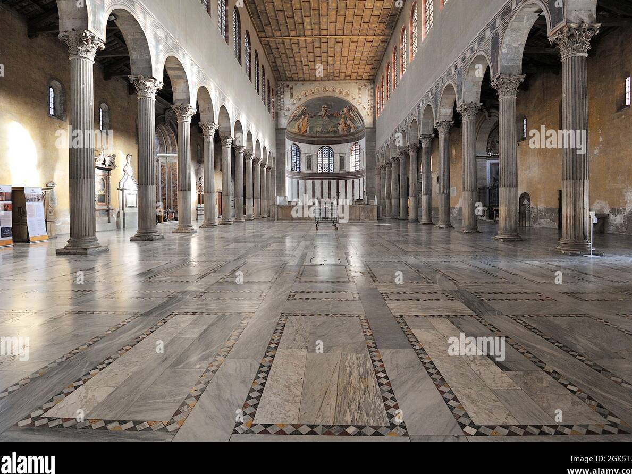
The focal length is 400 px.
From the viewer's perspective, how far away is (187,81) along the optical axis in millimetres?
16789

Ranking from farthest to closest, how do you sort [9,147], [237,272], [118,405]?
[9,147]
[237,272]
[118,405]

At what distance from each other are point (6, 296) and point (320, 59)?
1375 inches

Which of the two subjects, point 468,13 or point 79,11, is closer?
point 79,11

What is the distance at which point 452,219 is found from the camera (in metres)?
28.3

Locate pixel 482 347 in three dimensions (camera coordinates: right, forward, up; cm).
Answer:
(135, 326, -90)

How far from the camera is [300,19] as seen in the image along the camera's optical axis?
28.3 metres

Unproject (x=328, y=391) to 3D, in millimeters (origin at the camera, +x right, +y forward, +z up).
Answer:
(80, 2510, -964)

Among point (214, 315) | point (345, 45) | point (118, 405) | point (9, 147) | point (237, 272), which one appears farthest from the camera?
point (345, 45)

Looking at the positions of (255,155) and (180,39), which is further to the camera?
(255,155)

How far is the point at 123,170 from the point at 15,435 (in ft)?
74.0

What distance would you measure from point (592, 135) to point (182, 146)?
1664 cm

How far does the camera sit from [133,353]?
3193 millimetres

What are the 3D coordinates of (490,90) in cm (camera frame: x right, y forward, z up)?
(900, 2060, 755)

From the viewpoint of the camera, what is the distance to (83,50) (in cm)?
974

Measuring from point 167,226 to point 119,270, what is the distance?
17.7 m

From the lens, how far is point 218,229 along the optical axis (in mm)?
19625

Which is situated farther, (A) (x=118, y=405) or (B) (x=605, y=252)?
(B) (x=605, y=252)

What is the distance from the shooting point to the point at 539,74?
19.3 metres

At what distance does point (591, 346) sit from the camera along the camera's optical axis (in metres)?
3.27

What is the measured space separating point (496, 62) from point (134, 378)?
536 inches

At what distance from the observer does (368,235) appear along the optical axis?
15.9 m

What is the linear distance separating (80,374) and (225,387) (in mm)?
1073
